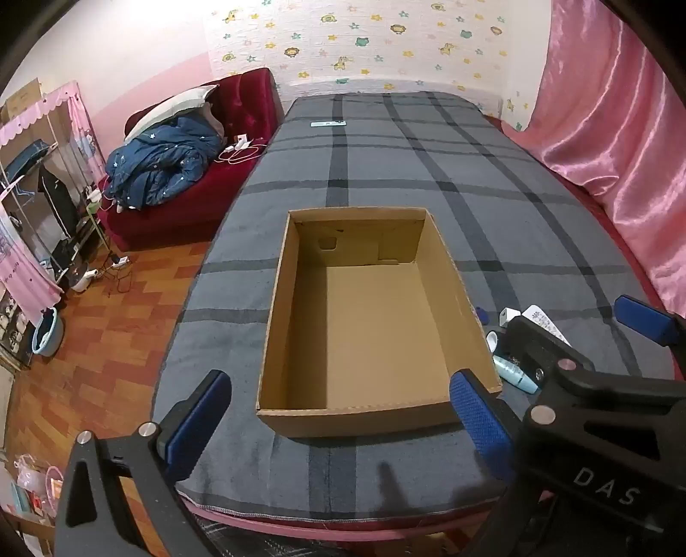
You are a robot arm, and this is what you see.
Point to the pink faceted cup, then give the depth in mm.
not in this picture

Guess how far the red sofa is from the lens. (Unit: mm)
1196

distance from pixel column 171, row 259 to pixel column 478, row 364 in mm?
1686

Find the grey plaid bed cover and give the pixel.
column 429, row 172

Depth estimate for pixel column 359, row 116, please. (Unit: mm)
1105

